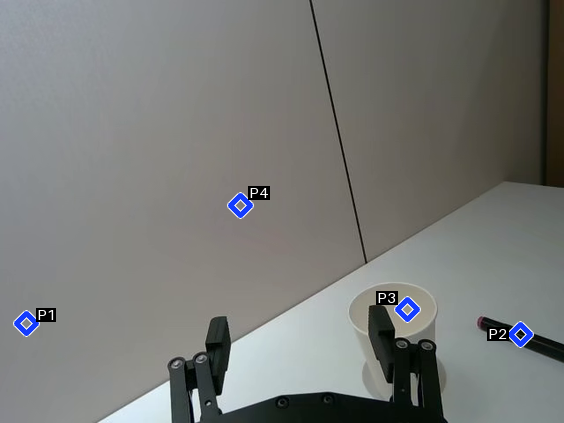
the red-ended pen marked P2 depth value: 39.7cm
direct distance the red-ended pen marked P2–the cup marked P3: 14.6cm
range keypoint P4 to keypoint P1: 29.4cm
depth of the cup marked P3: 37.4cm
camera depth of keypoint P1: 40.3cm
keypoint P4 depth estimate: 50.7cm
